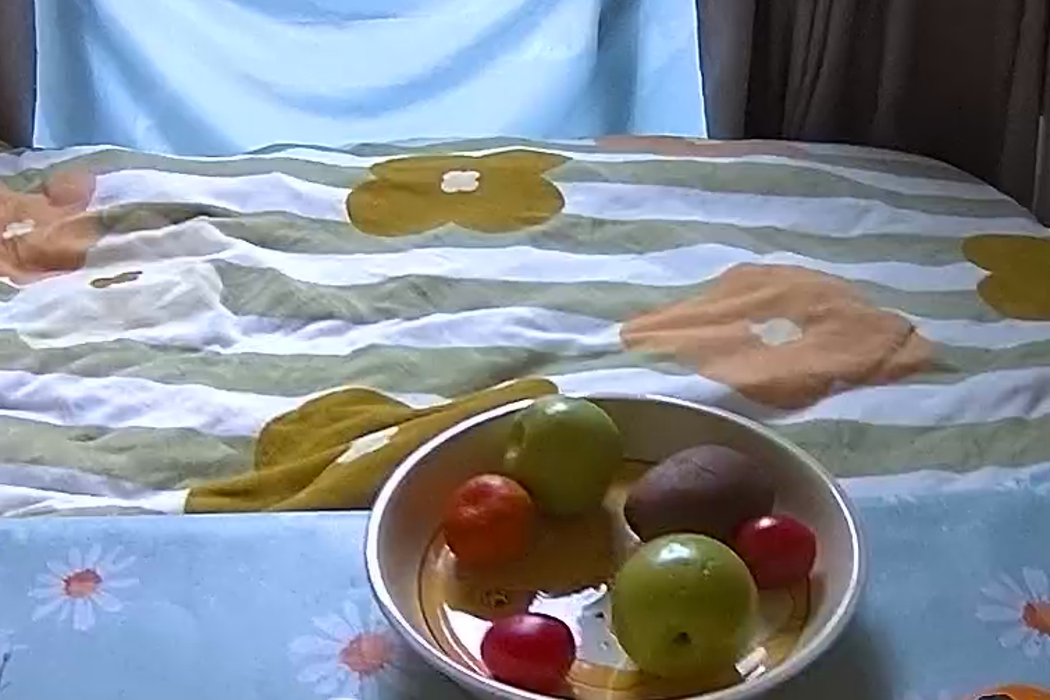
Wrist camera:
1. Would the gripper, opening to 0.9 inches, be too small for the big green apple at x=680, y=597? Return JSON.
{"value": true}
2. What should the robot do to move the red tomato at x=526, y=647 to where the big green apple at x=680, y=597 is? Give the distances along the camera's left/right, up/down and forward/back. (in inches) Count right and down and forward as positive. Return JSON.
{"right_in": 2.2, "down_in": -0.7, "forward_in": -0.2}
